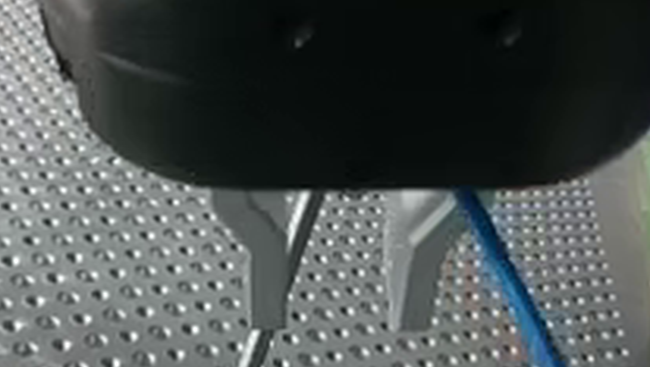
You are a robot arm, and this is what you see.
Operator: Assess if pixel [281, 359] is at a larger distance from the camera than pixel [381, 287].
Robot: no
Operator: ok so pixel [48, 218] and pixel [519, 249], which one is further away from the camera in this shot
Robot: pixel [519, 249]
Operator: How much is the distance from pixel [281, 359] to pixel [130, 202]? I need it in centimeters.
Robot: 12.6 centimeters
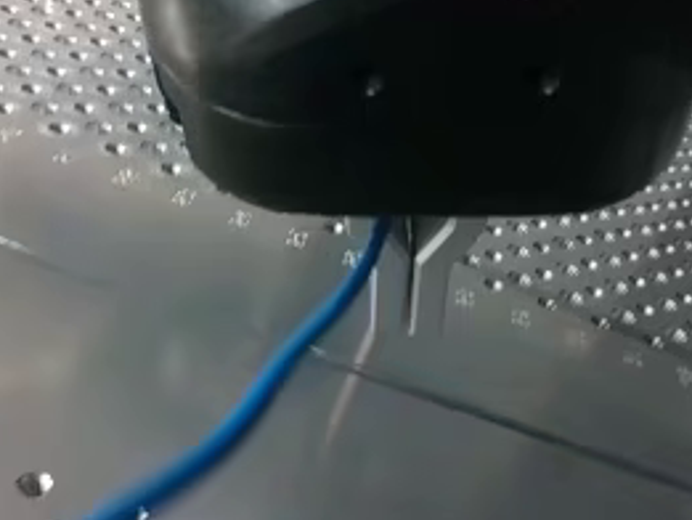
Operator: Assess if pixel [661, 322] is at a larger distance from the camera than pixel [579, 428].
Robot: yes
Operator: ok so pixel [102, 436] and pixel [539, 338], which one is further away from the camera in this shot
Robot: pixel [539, 338]
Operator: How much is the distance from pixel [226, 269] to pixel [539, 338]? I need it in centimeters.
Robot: 10.5 centimeters
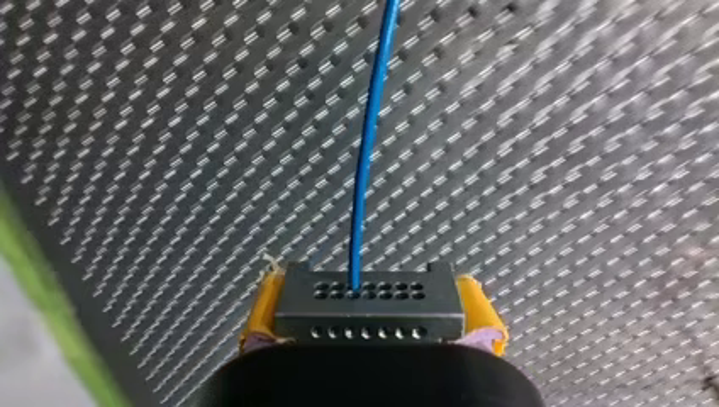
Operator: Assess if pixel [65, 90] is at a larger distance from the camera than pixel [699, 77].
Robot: yes
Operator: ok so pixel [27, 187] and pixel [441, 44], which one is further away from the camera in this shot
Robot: pixel [27, 187]
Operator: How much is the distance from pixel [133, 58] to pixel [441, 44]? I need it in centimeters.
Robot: 18.7 centimeters
